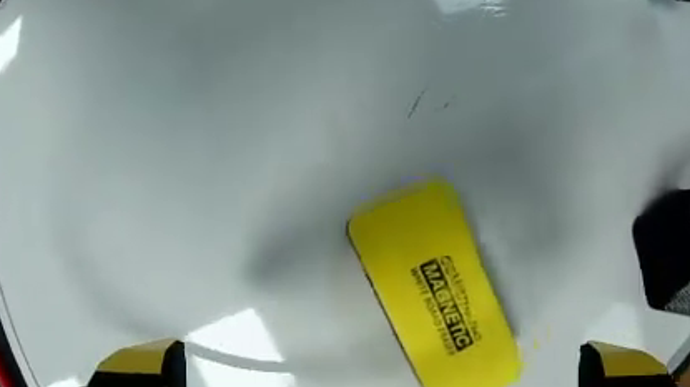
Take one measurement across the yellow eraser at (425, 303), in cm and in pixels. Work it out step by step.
Actual size ≈ 4.7 cm
Opposite edges: (389, 320), (486, 275)
Size in pixels = √((486 − 389)² + (320 − 275)²) = 107 px
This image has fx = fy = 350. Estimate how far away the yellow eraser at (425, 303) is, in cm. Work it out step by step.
Depth = focal length × actual size ÷ size in pixels = 350 × 4.7 ÷ 107 = 15.4 cm
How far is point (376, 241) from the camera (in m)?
0.15
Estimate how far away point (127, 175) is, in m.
0.16
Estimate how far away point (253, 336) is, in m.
0.16
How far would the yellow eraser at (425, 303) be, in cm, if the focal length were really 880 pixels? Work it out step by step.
Depth = focal length × actual size ÷ size in pixels = 880 × 4.7 ÷ 107 = 38.7 cm
